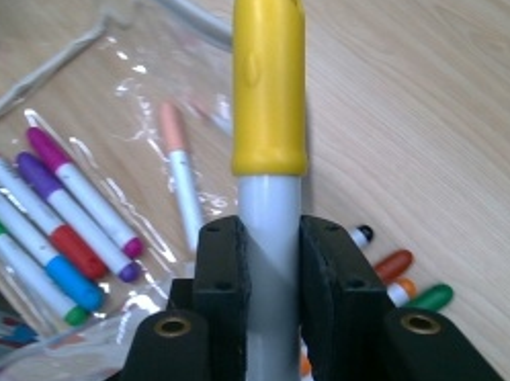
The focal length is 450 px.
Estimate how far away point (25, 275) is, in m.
0.315
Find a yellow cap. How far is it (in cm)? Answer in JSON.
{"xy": [269, 76], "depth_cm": 10.1}
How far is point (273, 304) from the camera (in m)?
0.095
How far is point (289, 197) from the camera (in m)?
0.101
